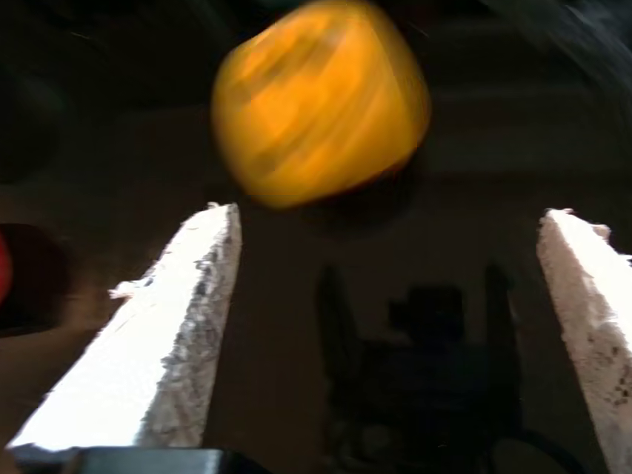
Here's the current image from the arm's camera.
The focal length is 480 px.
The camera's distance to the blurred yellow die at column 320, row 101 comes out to 6.0 inches.
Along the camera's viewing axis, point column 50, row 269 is 8.7 inches out.
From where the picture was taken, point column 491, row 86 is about 7.5 inches away.
